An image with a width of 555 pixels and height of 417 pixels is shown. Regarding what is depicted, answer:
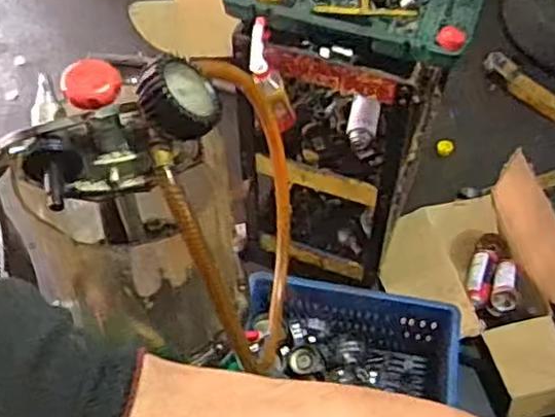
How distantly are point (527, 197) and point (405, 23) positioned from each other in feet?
2.380

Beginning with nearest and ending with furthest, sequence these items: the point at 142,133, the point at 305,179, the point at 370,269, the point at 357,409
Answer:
the point at 357,409 < the point at 142,133 < the point at 305,179 < the point at 370,269

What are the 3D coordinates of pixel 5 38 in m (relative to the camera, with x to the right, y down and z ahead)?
(-0.923, -0.573, 2.573)

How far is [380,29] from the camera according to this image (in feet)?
4.422

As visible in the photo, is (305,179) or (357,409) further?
(305,179)

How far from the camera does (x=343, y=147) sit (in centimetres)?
173.6

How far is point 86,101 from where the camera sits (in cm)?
61.2

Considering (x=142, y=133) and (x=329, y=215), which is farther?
(x=329, y=215)

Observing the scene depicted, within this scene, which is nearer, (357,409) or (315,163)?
(357,409)

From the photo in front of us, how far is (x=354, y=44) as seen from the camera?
4.539ft

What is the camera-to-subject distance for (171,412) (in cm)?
33.9

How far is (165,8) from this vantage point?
2387 mm

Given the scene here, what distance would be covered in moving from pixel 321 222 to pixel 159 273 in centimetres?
125.9

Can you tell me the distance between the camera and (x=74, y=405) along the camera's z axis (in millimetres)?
323

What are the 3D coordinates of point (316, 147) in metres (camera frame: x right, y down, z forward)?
(0.091, -0.140, 1.674)

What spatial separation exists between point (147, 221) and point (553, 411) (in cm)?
130.6

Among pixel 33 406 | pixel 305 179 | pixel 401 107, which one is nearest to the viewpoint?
pixel 33 406

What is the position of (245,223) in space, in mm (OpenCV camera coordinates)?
(-84, 42, 1887)

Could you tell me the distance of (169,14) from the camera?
7.792 ft

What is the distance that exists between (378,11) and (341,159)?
0.451 m

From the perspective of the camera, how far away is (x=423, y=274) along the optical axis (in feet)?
6.263

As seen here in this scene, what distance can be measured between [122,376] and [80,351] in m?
0.025

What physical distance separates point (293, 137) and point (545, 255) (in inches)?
28.80
